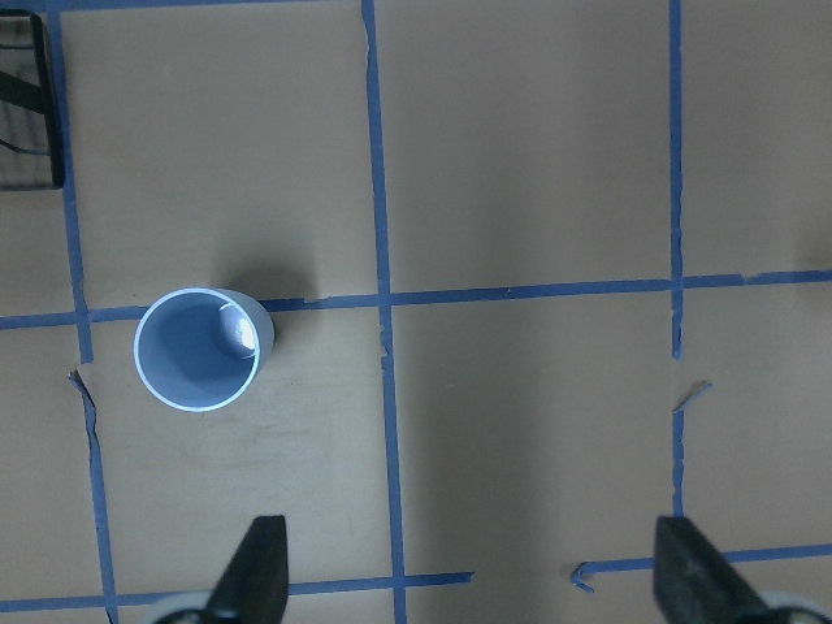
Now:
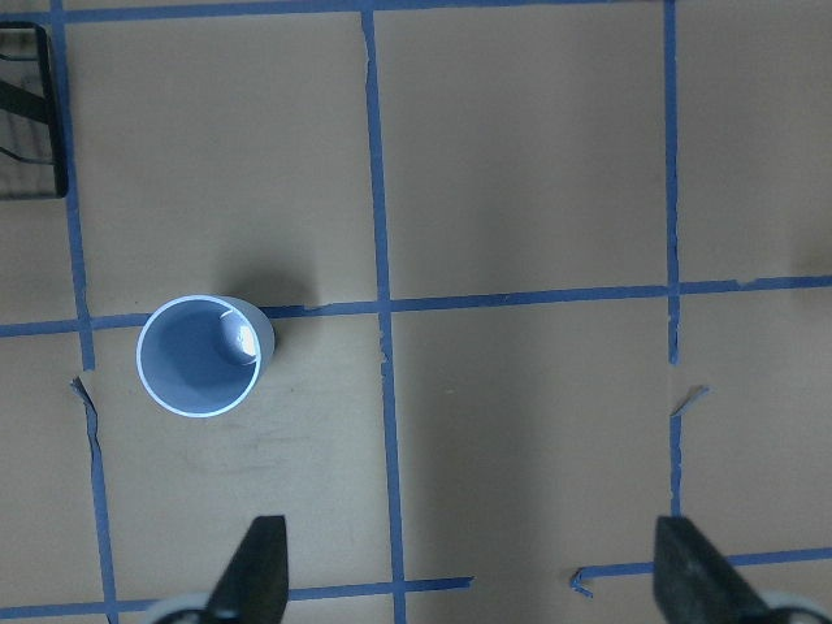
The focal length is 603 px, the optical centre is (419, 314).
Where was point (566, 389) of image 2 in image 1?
[567, 383]
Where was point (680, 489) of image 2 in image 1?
[682, 485]
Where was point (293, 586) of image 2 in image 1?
[292, 582]
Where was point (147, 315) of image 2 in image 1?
[145, 307]
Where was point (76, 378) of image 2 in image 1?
[74, 372]
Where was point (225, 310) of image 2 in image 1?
[224, 302]
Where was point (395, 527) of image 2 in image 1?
[395, 521]
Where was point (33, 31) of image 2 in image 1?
[28, 20]
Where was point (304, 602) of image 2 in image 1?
[304, 597]
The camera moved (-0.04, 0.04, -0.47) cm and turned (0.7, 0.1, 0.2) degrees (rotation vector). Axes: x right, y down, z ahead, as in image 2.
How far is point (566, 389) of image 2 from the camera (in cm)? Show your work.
Match in image 1: (567, 383)
Lens distortion: small
Corrected for the turn = (567, 383) rotated by (-0.7, -0.1, -0.2) degrees = (566, 390)
Shift in y = 390 - 389 = 1 px, too small to triangulate
Depth by eye ≈ 50.2 cm
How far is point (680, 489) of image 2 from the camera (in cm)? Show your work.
Match in image 1: (682, 485)
Lens distortion: small
Corrected for the turn = (682, 485) rotated by (-0.7, -0.1, -0.2) degrees = (682, 492)
Shift in y = 492 - 489 = 3 px, too small to triangulate
Depth by eye ≈ 51.2 cm
